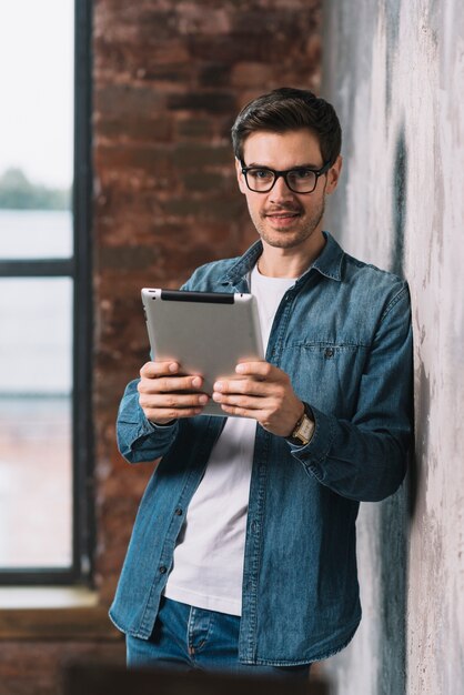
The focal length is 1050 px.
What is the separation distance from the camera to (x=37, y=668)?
3.45 metres

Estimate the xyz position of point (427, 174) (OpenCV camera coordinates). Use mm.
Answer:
(303, -267, 1624)

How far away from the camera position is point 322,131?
1.78m

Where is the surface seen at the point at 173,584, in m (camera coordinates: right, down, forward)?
(-0.10, 0.41, 1.81)

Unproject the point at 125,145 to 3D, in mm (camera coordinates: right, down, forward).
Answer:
(-332, -631, 3289)

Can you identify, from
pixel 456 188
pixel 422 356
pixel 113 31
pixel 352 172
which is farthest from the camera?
pixel 113 31

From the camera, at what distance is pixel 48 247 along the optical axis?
3.51 m

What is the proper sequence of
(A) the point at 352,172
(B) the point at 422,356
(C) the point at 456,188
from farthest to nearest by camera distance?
(A) the point at 352,172
(B) the point at 422,356
(C) the point at 456,188

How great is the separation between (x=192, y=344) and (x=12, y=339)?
2002mm

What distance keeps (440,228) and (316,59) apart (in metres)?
1.90

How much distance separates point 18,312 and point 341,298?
196cm

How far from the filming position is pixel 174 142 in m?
3.30

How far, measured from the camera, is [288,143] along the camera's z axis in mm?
1759

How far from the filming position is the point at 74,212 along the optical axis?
347 centimetres

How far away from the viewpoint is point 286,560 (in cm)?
176

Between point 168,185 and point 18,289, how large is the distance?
64 centimetres

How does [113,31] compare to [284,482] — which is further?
[113,31]

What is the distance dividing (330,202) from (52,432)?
1.22 m

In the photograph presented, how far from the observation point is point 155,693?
88 cm

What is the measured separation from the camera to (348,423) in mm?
1641

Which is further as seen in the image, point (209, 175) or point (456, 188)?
point (209, 175)

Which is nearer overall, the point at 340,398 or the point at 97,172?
the point at 340,398

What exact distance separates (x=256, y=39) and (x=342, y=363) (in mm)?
1834
